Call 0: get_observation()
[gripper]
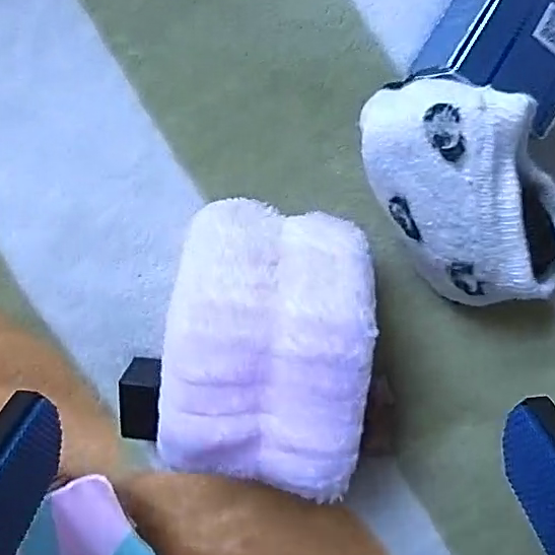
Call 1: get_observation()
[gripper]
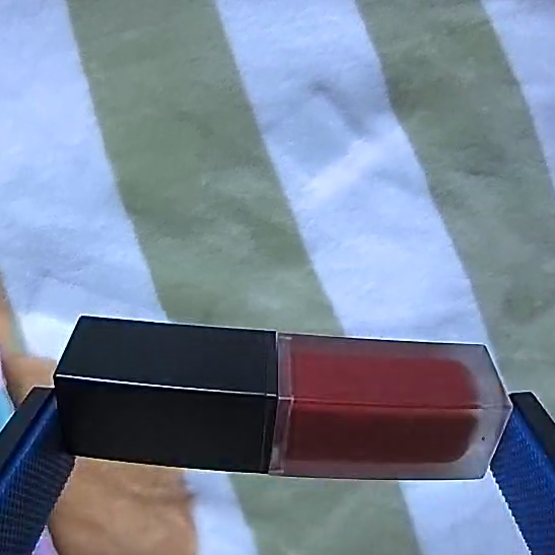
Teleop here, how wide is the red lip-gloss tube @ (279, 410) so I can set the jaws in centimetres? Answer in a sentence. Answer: Side to side, the width of the red lip-gloss tube @ (279, 410) is about 2.6 cm.
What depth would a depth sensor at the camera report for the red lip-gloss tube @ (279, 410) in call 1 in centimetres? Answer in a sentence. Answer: The range from the camera to the red lip-gloss tube @ (279, 410) in call 1 is 10.5 cm.
